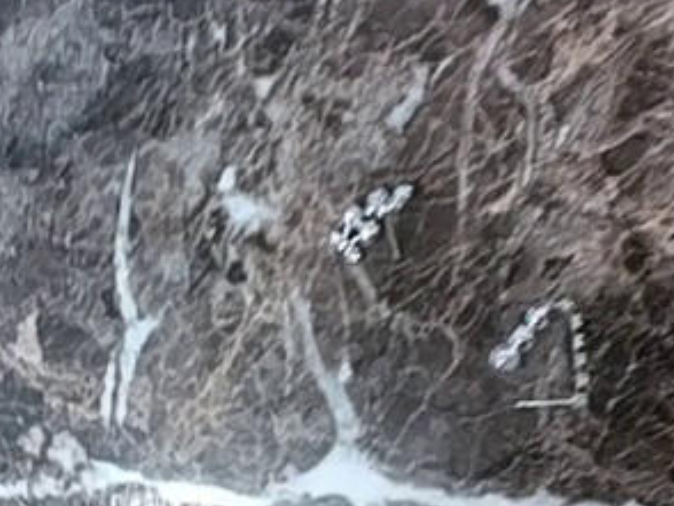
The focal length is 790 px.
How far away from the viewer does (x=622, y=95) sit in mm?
152

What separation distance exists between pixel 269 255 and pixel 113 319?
0.161ft

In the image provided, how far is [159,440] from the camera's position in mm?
190

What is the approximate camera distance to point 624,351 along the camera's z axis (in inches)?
5.80

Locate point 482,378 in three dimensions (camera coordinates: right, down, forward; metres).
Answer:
(0.030, 0.026, 0.159)

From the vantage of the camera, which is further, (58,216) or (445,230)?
(58,216)

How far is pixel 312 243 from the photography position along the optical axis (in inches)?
7.00

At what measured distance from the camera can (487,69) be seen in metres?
0.164

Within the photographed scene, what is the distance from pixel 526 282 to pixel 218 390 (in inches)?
3.01

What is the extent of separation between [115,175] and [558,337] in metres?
0.122

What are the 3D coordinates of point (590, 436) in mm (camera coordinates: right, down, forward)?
(51, 36, 148)

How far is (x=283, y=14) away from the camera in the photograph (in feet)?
0.615

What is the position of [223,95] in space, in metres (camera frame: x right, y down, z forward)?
(-0.028, -0.040, 0.192)

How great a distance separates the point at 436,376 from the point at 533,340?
0.022 metres

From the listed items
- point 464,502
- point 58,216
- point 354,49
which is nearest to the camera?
point 464,502

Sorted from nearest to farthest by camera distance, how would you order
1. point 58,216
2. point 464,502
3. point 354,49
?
point 464,502
point 354,49
point 58,216

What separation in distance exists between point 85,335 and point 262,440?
0.198 feet

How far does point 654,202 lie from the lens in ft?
0.484

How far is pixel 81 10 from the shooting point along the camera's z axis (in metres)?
0.217

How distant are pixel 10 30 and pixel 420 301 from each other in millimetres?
160

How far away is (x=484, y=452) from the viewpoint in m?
0.157

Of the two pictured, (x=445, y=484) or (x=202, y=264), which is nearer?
(x=445, y=484)
